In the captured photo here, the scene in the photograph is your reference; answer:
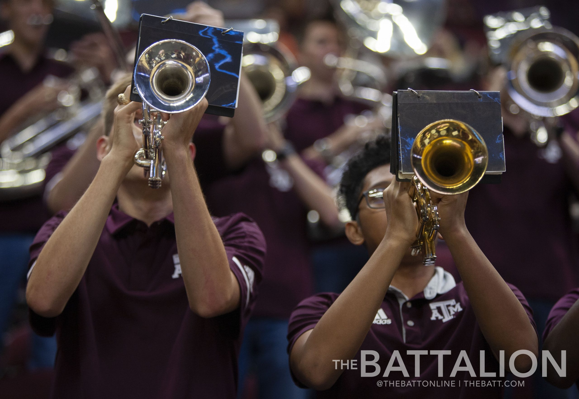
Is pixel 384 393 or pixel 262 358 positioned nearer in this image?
pixel 384 393

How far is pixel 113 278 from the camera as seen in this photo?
3.80m

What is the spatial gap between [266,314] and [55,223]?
1683mm

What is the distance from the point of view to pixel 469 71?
10.2 m

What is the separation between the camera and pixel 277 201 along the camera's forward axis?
20.4 feet

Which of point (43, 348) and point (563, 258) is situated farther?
point (43, 348)

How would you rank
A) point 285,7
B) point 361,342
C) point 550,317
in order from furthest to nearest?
point 285,7
point 550,317
point 361,342

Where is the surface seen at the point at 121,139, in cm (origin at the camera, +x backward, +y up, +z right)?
(-364, 19, -52)

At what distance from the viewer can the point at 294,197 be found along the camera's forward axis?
251 inches

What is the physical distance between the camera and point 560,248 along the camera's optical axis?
5.74m

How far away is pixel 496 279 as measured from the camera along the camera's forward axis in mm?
3279

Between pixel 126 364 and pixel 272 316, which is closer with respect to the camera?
pixel 126 364

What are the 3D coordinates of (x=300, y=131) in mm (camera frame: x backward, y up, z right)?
(-7695, 442, 75)

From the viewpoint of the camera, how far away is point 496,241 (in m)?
5.77

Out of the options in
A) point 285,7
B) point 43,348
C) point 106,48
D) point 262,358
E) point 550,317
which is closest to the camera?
point 550,317

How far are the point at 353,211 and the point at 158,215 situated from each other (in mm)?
764

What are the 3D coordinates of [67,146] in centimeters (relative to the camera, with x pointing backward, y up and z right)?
(-676, 30, -128)

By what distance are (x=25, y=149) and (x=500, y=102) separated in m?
4.92

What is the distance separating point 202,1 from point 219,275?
2679 millimetres

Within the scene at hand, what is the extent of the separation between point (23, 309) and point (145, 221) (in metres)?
4.86

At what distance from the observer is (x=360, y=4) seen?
892cm

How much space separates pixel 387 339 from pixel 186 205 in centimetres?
78

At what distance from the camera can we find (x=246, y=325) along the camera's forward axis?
5363 mm
